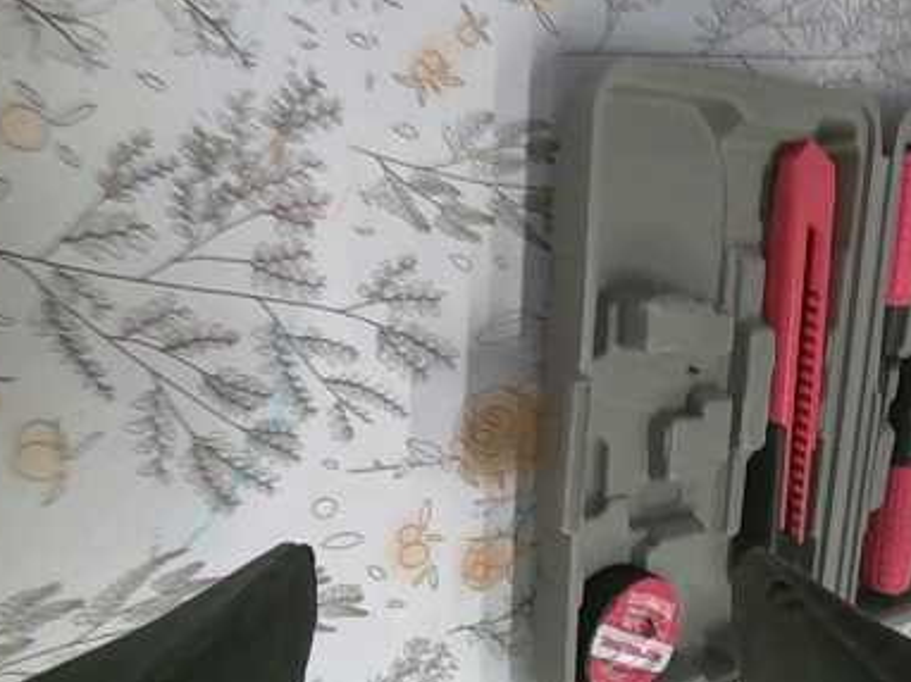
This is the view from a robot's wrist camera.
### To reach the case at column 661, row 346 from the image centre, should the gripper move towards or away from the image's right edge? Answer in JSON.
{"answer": "towards"}

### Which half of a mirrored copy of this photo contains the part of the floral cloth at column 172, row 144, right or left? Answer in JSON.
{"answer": "right"}

